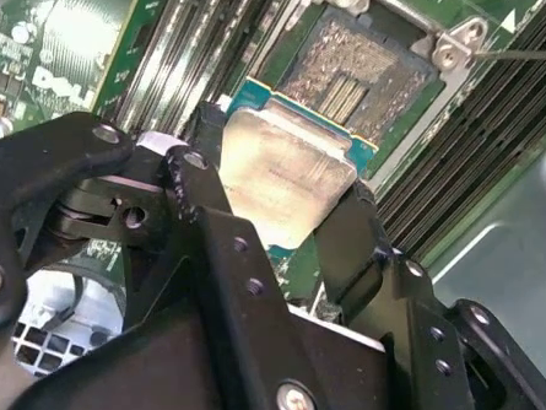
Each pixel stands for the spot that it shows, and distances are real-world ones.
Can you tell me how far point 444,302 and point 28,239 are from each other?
0.655 feet

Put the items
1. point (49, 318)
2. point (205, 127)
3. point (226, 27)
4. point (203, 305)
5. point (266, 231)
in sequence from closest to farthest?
point (203, 305), point (205, 127), point (266, 231), point (226, 27), point (49, 318)

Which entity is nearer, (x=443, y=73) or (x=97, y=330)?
(x=443, y=73)

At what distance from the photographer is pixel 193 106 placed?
0.195 meters

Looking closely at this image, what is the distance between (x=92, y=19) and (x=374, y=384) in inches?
6.30

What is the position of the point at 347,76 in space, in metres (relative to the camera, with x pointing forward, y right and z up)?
(0.189, 0.029, 0.050)

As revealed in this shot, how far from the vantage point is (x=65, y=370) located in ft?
0.196

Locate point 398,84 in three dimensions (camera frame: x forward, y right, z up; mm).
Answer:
(192, 49, 47)

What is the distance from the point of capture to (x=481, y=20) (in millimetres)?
180

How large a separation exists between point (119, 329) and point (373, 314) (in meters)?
0.221

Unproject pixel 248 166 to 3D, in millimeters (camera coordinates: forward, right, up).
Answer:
(142, -7, 11)

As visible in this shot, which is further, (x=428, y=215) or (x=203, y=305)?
(x=428, y=215)

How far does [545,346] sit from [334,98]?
12.0 cm

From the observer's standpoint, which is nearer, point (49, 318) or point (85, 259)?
point (85, 259)

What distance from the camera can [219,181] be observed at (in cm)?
10.9

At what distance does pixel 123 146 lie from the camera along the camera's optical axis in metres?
0.102

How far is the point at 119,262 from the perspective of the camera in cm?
24.5

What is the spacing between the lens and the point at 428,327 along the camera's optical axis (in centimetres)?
9.7

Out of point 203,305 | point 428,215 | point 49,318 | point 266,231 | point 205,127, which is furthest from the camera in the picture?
point 49,318

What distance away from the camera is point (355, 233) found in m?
0.138

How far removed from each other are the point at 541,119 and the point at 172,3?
0.507 ft

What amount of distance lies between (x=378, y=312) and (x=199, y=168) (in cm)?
5.1

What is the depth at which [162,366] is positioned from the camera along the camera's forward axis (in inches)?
2.54
